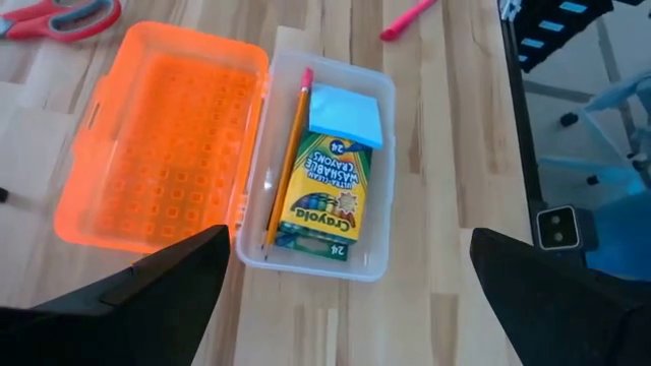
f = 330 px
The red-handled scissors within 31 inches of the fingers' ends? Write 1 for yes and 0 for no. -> 1
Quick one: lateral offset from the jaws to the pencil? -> Left by 1.2 inches.
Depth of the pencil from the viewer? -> 14.1 inches.
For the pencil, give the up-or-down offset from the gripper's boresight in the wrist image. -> Up by 1.8 inches.
